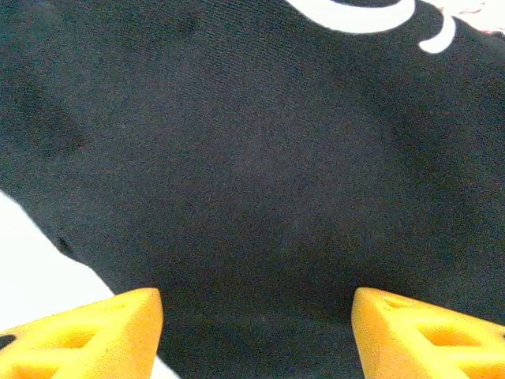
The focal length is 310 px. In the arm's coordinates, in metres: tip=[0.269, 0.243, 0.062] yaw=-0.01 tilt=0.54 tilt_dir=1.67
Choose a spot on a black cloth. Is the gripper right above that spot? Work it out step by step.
Black cloth: pixel (252, 158)
Where the gripper would land: (258, 297)
Gap right in the picture ≈ -0.001 m
Gap up in the picture ≈ 0.043 m
Picture right, in the arm's axes = (cos(yaw), sin(yaw)) = (cos(-0.01), sin(-0.01)) = (1.000, -0.010)
Picture up, in the arm's axes = (-sin(yaw), cos(yaw)) = (0.010, 1.000)
Move = gap right × picture right + gap up × picture up = -0.001 × (1.000, -0.010) + 0.043 × (0.010, 1.000) = (-0.001, 0.043) m
Goal = tip + move = (0.269, 0.243) + (-0.001, 0.043) = (0.268, 0.286) m
Distance to move = √((-0.001)² + 0.043²) = 0.043 m
Lined up (within 0.02 m)? 0.043 ≥ 0.02, so no
